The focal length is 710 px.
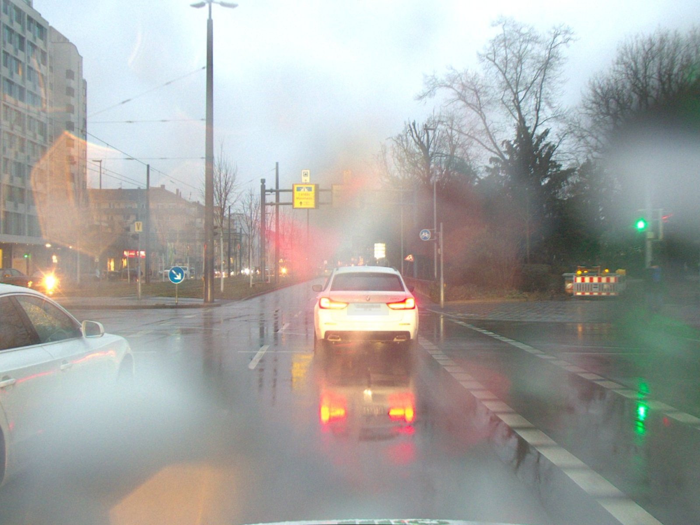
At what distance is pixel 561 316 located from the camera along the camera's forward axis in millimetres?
35783

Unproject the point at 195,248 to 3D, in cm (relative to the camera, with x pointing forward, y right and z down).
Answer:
(2635, -576, -51)

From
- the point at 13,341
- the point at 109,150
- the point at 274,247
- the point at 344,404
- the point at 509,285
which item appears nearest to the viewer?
the point at 13,341

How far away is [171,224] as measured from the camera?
30578mm

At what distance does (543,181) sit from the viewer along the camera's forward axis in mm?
44913

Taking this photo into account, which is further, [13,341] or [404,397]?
[404,397]

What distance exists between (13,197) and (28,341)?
83.5 meters

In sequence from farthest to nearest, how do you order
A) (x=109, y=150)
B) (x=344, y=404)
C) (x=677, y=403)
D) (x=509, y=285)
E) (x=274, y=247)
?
(x=274, y=247)
(x=509, y=285)
(x=109, y=150)
(x=344, y=404)
(x=677, y=403)

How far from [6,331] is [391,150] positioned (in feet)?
154

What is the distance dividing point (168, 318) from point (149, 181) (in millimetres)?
6947

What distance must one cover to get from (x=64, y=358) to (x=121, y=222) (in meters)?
26.1

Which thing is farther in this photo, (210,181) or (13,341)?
(210,181)

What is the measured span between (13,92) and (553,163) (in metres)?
63.2

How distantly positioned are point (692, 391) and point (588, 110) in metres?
50.6

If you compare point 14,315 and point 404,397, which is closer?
point 14,315

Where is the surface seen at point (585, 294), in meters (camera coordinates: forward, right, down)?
(35.54, 11.88, 1.54)

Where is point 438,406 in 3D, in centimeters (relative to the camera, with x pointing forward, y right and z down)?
(1114, 139, 217)

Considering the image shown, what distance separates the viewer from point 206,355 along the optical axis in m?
26.1

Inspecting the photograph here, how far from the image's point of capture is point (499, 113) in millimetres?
51433

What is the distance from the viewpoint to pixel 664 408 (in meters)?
7.46

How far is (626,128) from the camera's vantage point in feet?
165

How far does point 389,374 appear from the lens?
37.2 feet

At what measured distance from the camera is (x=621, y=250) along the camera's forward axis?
1377 inches
